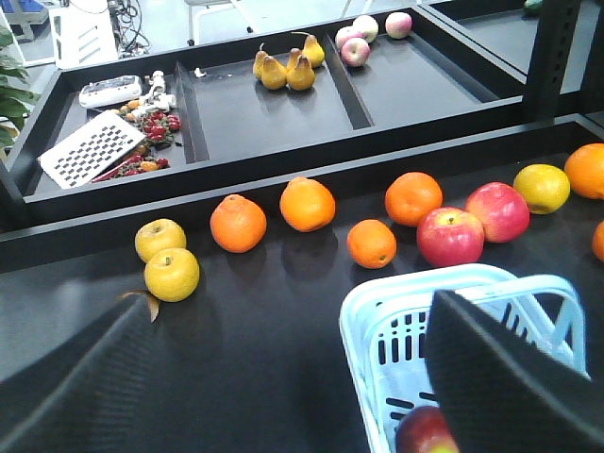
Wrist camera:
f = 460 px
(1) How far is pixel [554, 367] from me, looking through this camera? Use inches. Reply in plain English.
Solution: The depth is 3.9 in.
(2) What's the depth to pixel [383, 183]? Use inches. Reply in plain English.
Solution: Close to 34.4 in.
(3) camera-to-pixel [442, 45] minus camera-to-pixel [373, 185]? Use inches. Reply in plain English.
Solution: Roughly 17.9 in farther from the camera.
